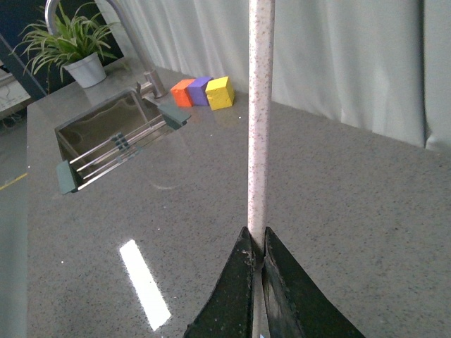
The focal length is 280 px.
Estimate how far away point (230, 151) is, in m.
0.60
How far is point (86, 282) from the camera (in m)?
0.45
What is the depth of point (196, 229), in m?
0.46
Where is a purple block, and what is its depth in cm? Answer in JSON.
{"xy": [196, 88], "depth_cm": 78.0}
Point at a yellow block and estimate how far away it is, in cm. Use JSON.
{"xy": [220, 91], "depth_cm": 73.6}
